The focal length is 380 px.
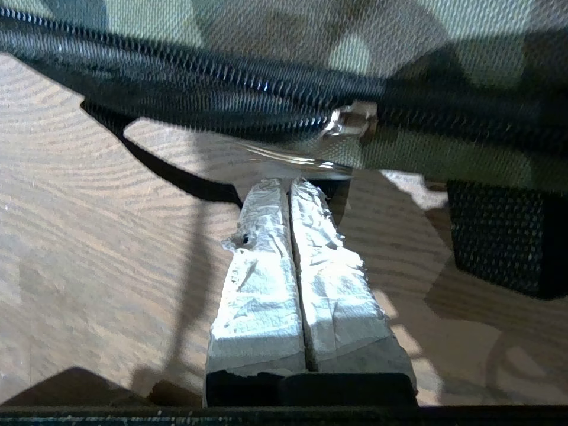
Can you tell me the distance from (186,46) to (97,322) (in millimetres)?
356

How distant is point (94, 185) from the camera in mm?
334

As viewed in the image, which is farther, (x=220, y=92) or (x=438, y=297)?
(x=438, y=297)

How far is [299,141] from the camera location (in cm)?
11.1

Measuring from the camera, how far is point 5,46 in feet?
0.366

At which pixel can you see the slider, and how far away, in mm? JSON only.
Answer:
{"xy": [352, 121], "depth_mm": 98}

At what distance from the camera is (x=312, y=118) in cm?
10.2

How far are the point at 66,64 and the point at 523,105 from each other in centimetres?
12.3

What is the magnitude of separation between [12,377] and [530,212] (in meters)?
0.544

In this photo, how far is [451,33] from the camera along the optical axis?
8.4cm

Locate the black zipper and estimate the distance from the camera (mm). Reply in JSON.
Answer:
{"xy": [205, 82], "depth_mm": 104}

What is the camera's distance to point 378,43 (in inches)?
3.47

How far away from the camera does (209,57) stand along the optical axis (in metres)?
0.099

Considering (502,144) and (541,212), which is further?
(541,212)

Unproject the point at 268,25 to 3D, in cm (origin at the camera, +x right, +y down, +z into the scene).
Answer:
(-0.4, -4.6, 9.4)

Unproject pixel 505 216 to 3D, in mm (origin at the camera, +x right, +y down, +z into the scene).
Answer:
(69, 1, 126)

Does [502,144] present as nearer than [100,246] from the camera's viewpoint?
Yes

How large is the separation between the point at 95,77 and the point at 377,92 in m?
0.084

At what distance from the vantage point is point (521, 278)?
0.127m
